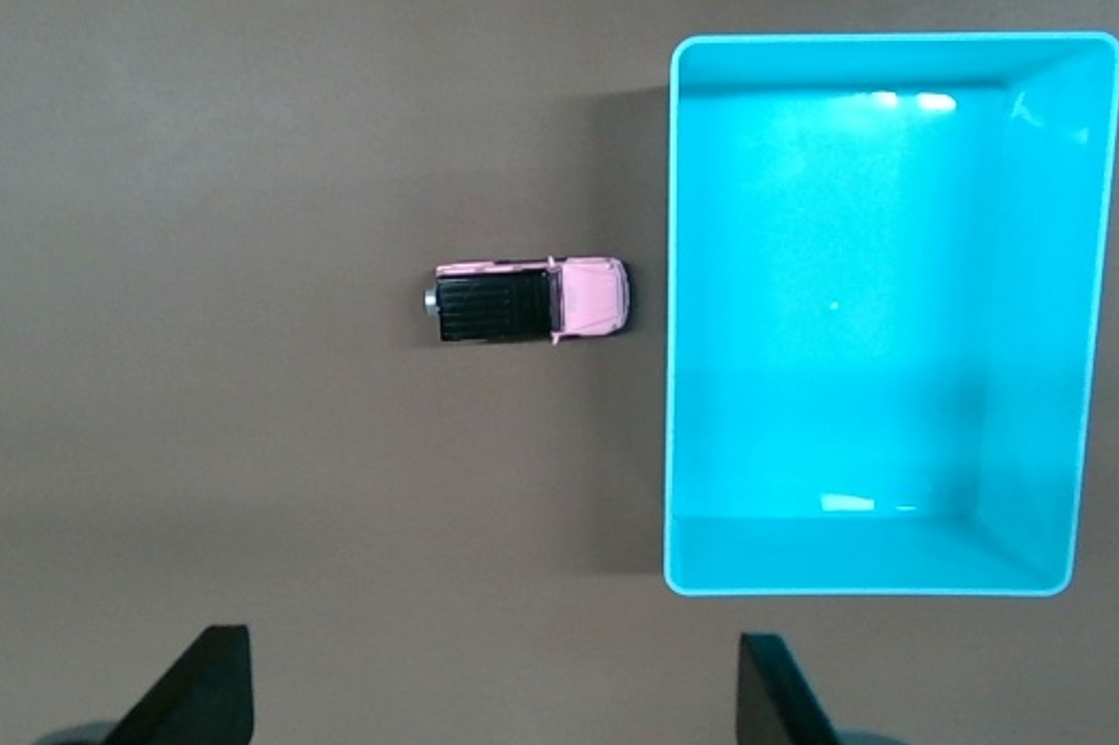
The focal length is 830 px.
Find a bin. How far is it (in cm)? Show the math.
Pixel: (885, 557)
Endpoints: (669, 311), (1098, 317)
Apparent size = sqrt((1098 - 669)**2 + (317 - 311)**2) = 429 px
True size ~ 25.0 cm
Depth = focal length * true size / apparent size = 830 * 25.0 / 429 = 48.4 cm
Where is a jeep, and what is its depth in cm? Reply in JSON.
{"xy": [529, 303], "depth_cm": 53.0}
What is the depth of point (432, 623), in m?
0.61
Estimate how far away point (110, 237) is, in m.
0.57
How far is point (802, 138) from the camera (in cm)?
54.5
